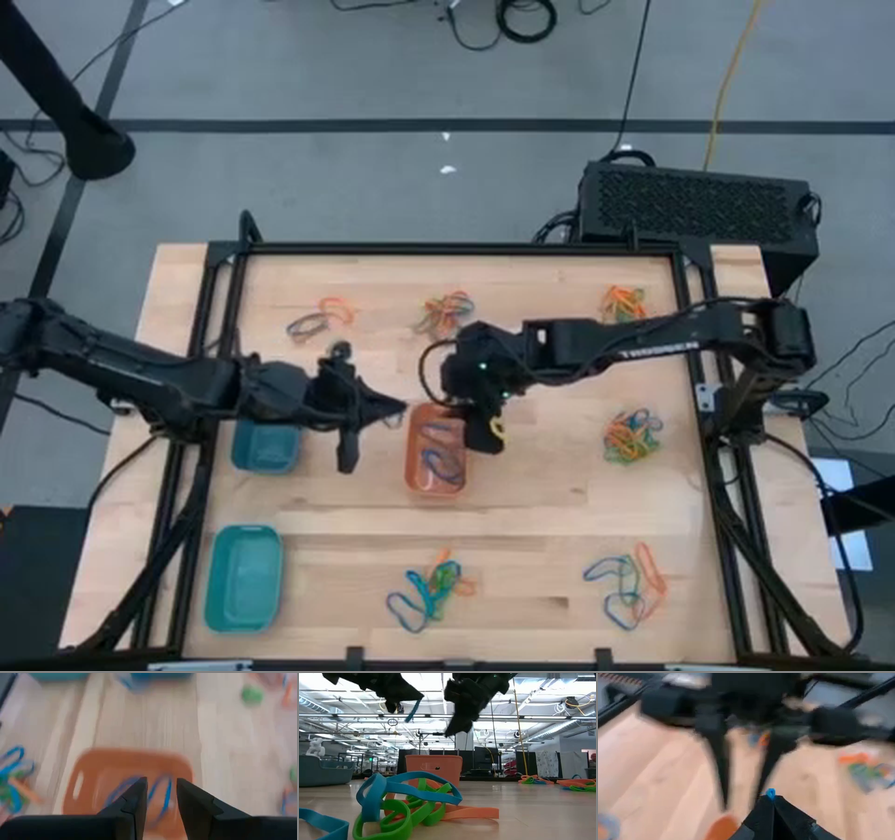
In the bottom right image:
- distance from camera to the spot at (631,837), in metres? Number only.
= 0.298
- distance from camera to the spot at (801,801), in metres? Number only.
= 0.392
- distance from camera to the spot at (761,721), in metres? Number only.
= 0.189
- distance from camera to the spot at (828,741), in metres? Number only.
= 0.216
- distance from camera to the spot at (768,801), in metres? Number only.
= 0.095
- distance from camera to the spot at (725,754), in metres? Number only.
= 0.189
